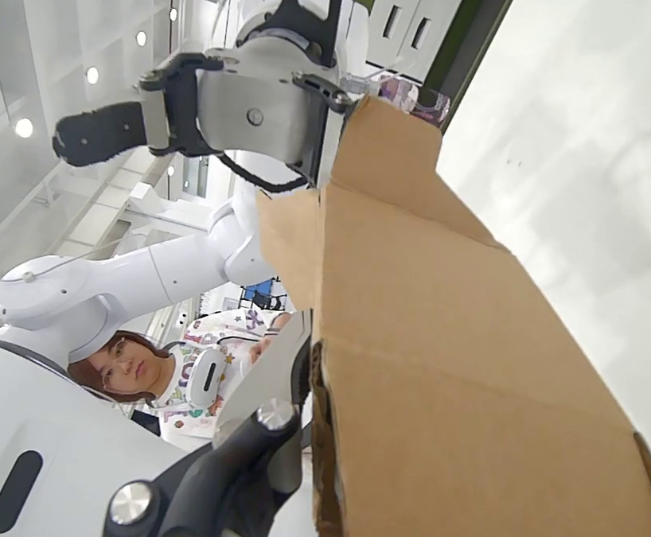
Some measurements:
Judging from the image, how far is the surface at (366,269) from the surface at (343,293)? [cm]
1.1 cm
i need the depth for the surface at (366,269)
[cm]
8.5 cm
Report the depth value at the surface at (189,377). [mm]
965 mm
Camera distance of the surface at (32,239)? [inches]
187.3 in
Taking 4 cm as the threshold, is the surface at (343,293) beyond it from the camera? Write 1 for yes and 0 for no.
1
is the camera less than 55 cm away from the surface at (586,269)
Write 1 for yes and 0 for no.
1
